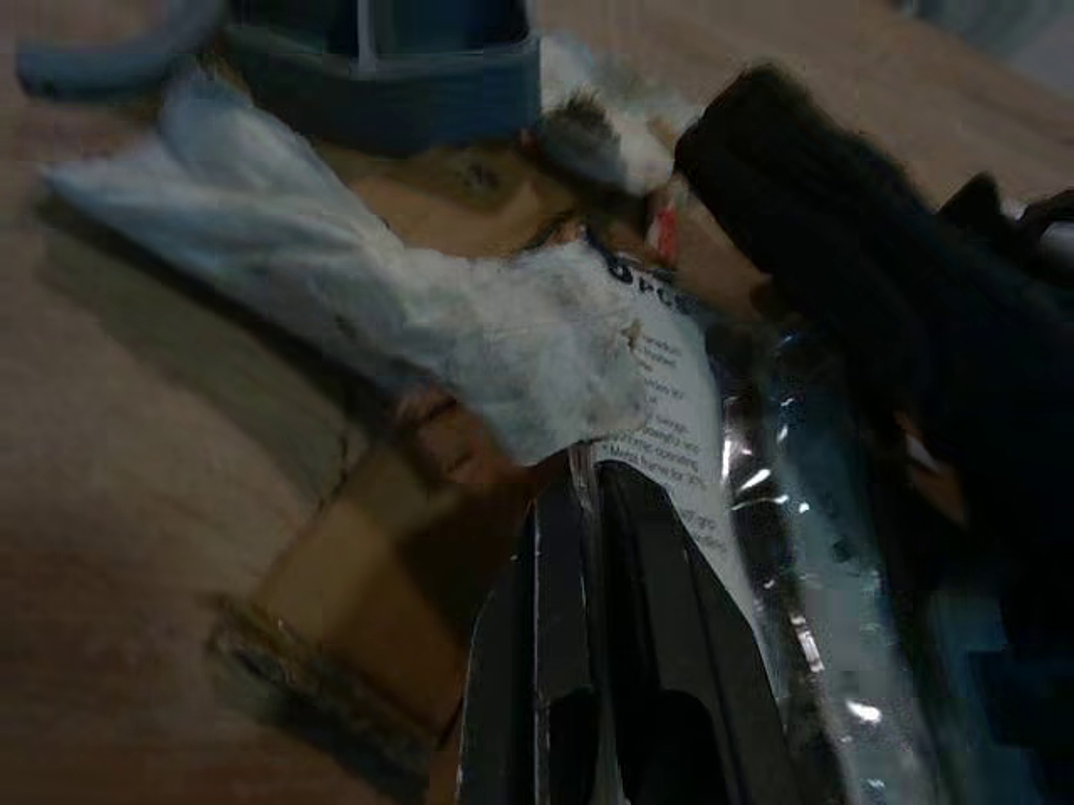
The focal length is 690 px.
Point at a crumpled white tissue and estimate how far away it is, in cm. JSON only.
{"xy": [420, 319], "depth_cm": 11.3}
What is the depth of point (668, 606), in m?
0.07
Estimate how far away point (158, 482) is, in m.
0.12
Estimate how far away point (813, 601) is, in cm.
12.6
